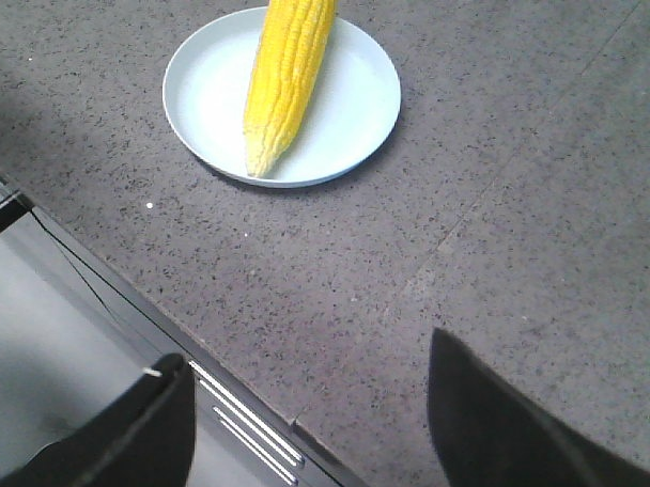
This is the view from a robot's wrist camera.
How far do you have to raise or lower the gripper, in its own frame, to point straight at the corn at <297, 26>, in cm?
8.4 up
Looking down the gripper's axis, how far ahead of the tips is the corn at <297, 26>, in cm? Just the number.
32.4
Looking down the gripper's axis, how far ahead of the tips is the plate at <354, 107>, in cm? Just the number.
33.6
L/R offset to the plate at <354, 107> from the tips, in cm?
3.4 to the right
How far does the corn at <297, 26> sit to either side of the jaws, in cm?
1.0 to the left
